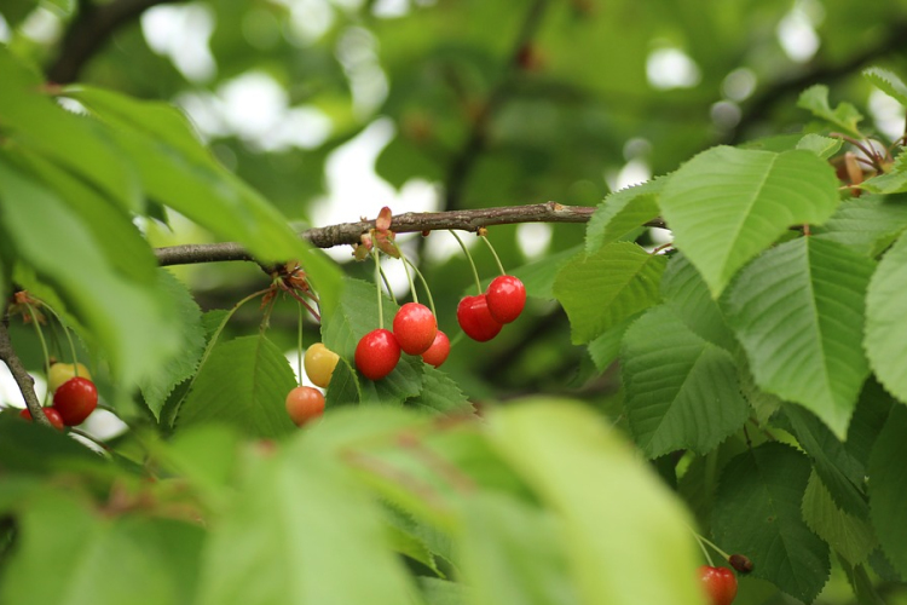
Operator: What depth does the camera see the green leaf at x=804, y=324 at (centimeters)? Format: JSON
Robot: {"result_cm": 58.9}
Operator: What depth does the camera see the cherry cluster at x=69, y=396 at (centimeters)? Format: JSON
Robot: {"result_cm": 73.6}
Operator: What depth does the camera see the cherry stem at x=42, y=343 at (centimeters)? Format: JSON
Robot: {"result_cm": 75.1}
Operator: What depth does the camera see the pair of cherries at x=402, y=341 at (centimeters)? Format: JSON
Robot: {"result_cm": 67.6}
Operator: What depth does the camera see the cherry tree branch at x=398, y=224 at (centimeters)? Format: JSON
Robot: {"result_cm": 69.7}
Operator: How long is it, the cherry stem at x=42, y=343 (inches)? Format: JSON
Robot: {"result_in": 1.9}
